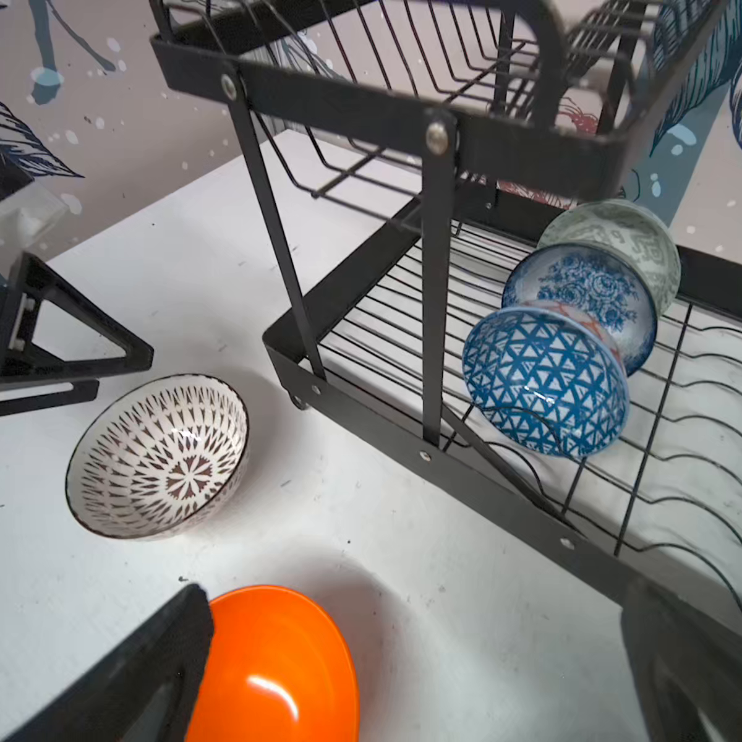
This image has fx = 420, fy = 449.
(1) which way does the blue-white floral bowl at (579, 289) need to move to get to the plain glossy orange bowl at (277, 668)? left or right?
Solution: left
(2) If the blue-white floral bowl at (579, 289) were slid to the plain glossy orange bowl at (277, 668), which way would it move in the image, down or up?
Solution: down
